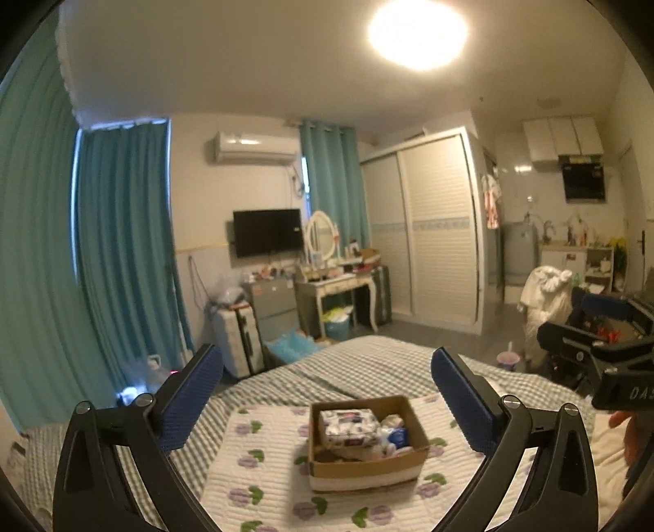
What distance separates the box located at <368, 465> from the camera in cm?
33 centimetres.
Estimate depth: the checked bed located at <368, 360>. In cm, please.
Roughly 84 centimetres.
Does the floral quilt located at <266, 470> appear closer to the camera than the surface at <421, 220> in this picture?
Yes.
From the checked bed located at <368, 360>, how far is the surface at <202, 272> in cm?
That's roughly 175 centimetres.
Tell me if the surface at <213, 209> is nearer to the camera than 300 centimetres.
Yes.
